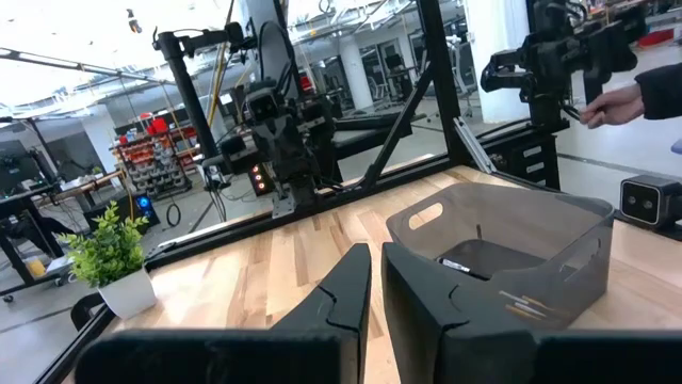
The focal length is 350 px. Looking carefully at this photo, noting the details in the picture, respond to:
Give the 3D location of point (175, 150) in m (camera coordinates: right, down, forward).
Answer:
(-2.233, -0.590, 4.550)

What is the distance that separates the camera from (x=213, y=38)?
3.668 feet

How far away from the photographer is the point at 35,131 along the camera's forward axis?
412.8 cm

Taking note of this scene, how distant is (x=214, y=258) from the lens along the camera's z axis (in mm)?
707

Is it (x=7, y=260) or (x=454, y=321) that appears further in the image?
(x=7, y=260)

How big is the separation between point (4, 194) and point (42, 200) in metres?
0.302

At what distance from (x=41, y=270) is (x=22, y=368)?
1721mm

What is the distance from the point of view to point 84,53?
4.100 meters

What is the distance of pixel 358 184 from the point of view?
2.610 feet

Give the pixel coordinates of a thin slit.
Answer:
(374, 261)

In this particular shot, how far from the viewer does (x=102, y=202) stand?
403.7cm

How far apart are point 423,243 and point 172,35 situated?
1.041 meters

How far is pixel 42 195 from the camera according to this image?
3828 mm

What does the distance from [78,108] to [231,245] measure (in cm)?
482.5

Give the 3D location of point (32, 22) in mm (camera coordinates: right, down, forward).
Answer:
(-3501, -1938, 3849)

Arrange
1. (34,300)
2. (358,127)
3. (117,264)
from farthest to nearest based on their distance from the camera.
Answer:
(34,300), (358,127), (117,264)

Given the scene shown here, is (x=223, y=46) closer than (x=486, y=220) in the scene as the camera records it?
No

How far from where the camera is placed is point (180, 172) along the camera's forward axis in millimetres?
4629
